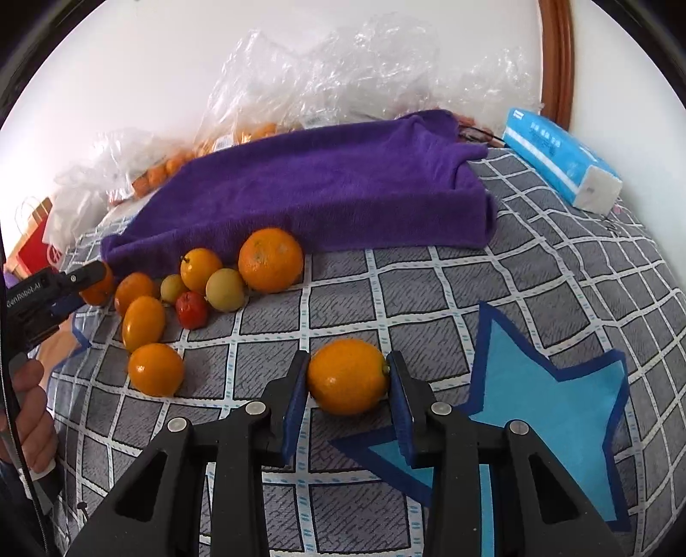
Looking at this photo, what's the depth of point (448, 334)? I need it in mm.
About 130 millimetres.

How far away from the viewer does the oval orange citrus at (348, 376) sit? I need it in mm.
Estimated at 95 millimetres.

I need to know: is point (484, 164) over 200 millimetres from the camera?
Yes

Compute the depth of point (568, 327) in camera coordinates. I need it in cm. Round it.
Estimated at 11 centimetres.

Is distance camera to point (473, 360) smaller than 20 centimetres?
Yes

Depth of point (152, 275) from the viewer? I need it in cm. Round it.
I'd say 18 centimetres.

